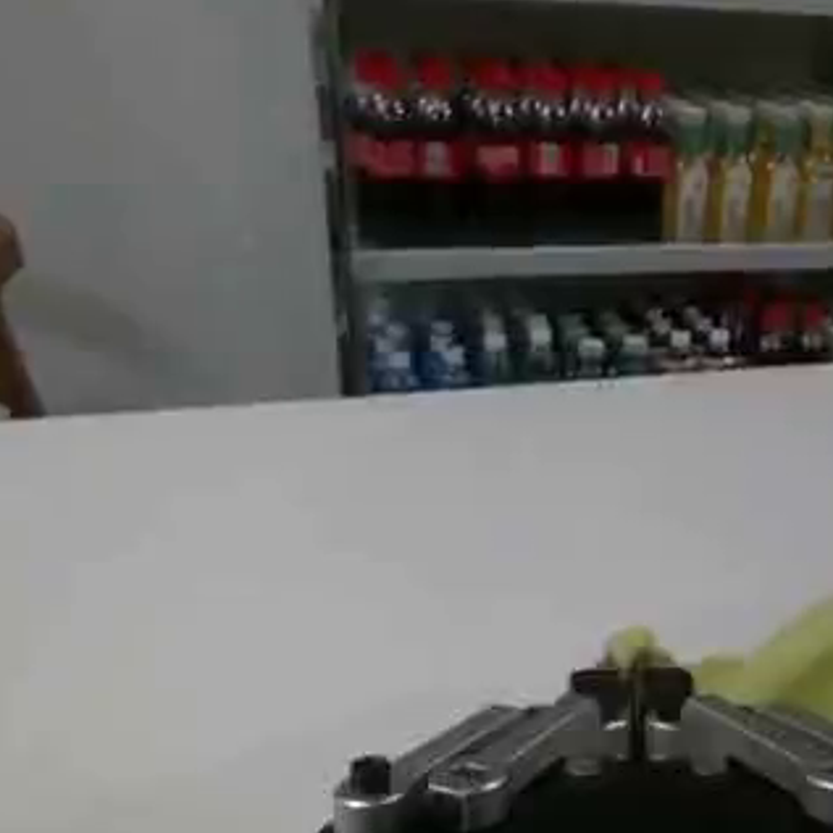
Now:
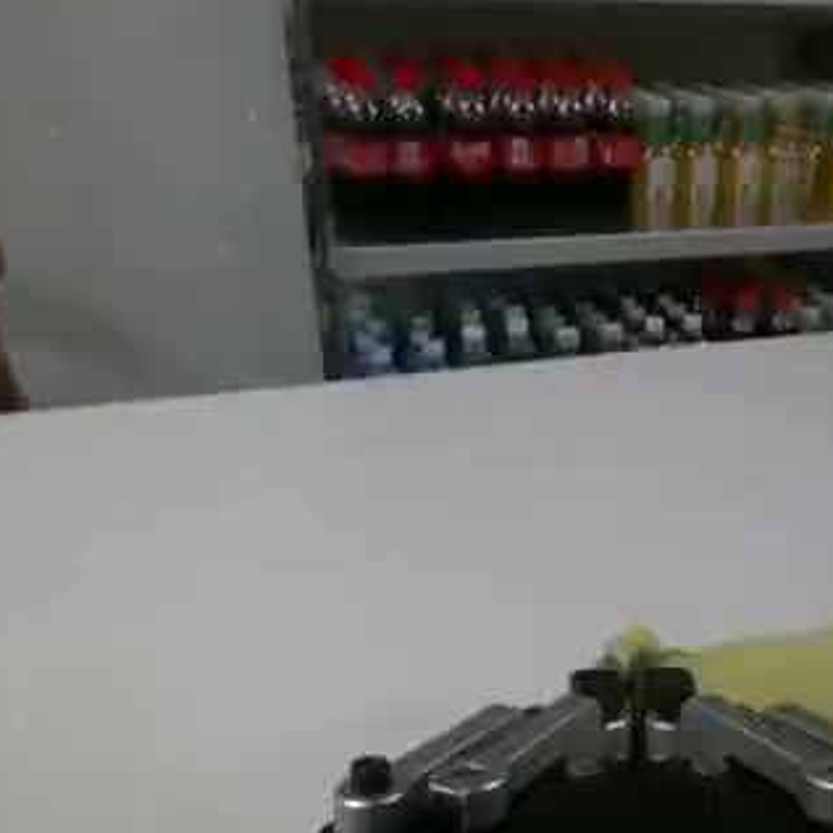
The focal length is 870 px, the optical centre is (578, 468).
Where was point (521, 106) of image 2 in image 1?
[552, 111]
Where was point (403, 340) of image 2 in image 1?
[422, 345]
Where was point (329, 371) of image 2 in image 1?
[346, 377]
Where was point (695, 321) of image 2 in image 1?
[722, 337]
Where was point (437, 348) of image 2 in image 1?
[457, 355]
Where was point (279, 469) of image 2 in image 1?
[284, 489]
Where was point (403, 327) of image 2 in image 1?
[423, 331]
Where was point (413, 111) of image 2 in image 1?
[441, 113]
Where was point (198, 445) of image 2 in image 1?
[199, 459]
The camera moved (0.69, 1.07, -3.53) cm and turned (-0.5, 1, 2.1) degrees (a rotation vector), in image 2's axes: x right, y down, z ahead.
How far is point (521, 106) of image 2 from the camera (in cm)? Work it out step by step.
Match in image 1: (552, 111)
Lens distortion: small
Corrected for the turn = (552, 111) rotated by (0.5, -1, -2.1) degrees = (523, 103)
Shift in y = 103 - 106 = -3 px, too small to triangulate
Estimated depth ≈ 122.4 cm
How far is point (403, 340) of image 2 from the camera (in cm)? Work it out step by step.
Match in image 1: (422, 345)
Lens distortion: small
Corrected for the turn = (422, 345) rotated by (0.5, -1, -2.1) degrees = (402, 343)
Shift in y = 343 - 340 = 3 px, too small to triangulate
Estimated depth ≈ 137.5 cm
